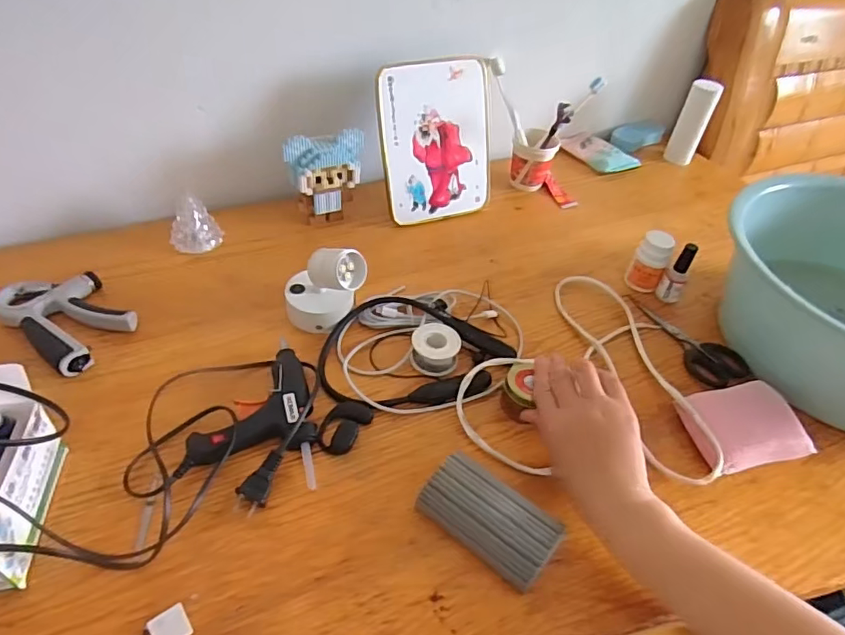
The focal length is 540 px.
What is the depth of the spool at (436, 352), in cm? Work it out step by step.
Opposite edges: (436, 322), (436, 376)
Actual size: about 5.6 cm
Size in the image = 376 - 322 = 54 px
Distance = focal length * actual size / size in the image = 540 * 5.6 / 54 = 56.0 cm
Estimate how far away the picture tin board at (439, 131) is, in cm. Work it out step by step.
Opposite edges: (434, 59), (434, 220)
Actual size: about 21.5 cm
Size in the image = 220 - 59 = 161 px
Distance = focal length * actual size / size in the image = 540 * 21.5 / 161 = 72.1 cm
